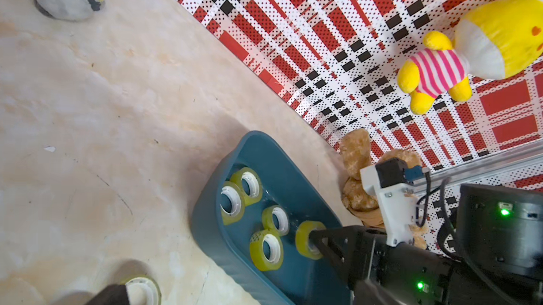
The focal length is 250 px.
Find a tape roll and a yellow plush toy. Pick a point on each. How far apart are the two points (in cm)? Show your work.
Tape roll: at (267, 263), depth ≈ 31.3 cm
Yellow plush toy: at (505, 33), depth ≈ 34.3 cm
Difference across the image ≈ 44.5 cm
Depth difference = 34.3 - 31.3 = 3.0 cm
Straight-line distance = √(difference across the image² + depth difference²) = √(44.5² + 3.0²) = 44.6 cm
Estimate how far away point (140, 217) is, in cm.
24.1
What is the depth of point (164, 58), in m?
0.347
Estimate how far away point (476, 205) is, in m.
0.194
